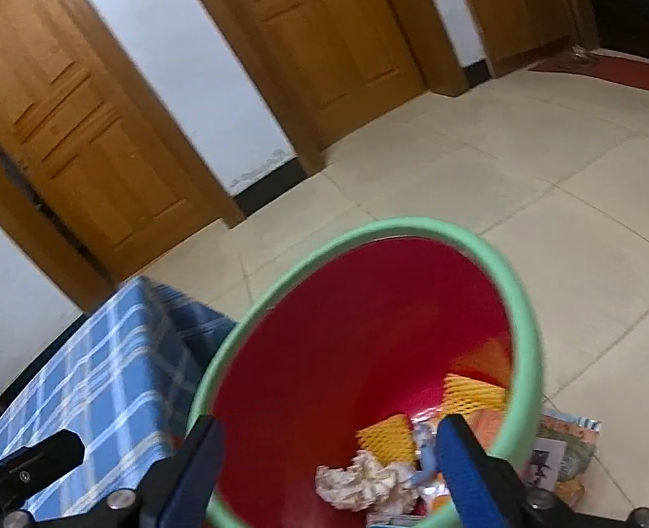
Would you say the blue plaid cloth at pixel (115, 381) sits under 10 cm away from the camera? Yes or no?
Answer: No.
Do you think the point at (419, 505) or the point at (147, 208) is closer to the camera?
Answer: The point at (419, 505).
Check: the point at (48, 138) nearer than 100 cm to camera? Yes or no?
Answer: No.
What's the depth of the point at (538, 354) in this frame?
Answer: 17.3 cm.
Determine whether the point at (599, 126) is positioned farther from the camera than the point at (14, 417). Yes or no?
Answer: Yes.
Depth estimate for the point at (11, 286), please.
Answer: 158.2 cm.
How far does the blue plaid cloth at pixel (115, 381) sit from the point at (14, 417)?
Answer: 27.1 cm.
